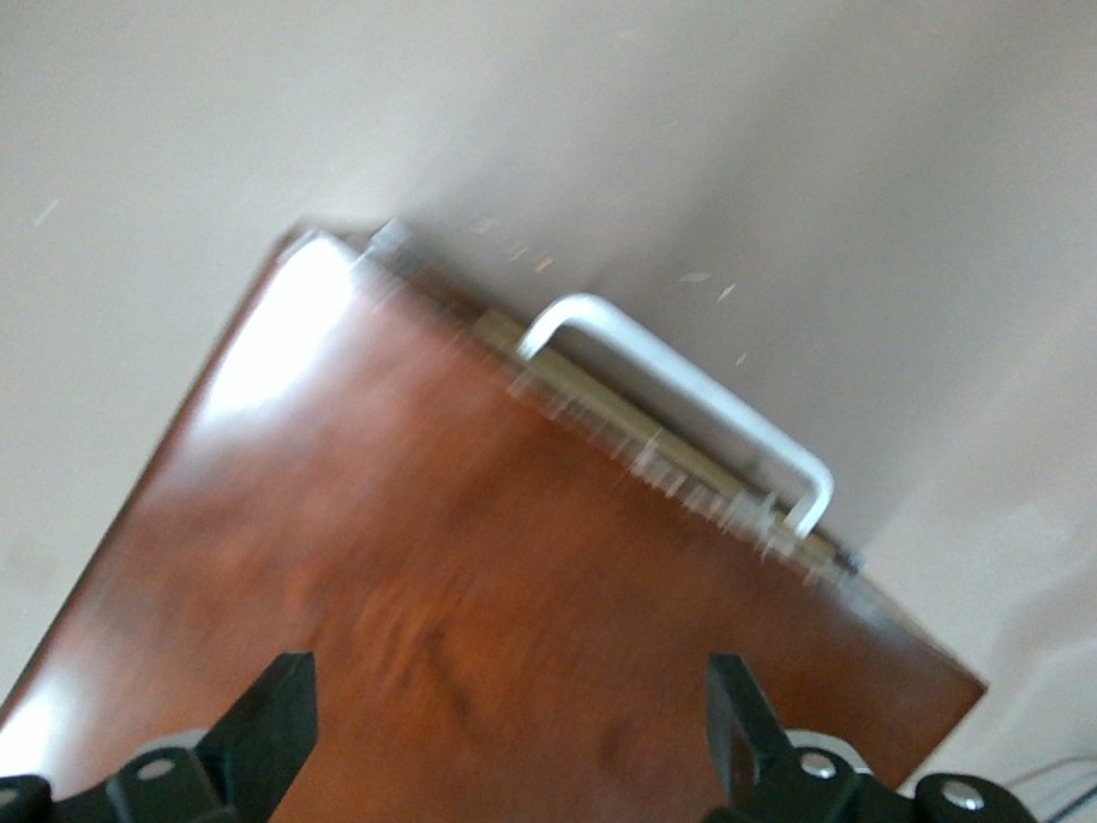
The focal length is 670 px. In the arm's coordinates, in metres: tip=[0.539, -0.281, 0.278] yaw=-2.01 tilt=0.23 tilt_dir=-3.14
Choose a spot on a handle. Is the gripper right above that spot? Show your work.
Handle: pixel (588, 312)
Where the gripper would land: (501, 525)
Offset right in the picture ≈ 0.064 m
Offset up in the picture ≈ 0.045 m
Picture right, in the arm's axes = (cos(yaw), sin(yaw)) = (cos(-2.01), sin(-2.01)) = (-0.425, -0.905)
Picture up, in the arm's axes = (-sin(yaw), cos(yaw)) = (0.905, -0.425)
Move = offset right × picture right + offset up × picture up = 0.064 × (-0.425, -0.905) + 0.045 × (0.905, -0.425) = (0.014, -0.077) m
New position = tip + move = (0.539, -0.281) + (0.014, -0.077) = (0.553, -0.358) m
Length of the move = √(0.014² + (-0.077)²) = 0.078 m
Lined up (within 0.02 m)? 0.078 ≥ 0.02, so no
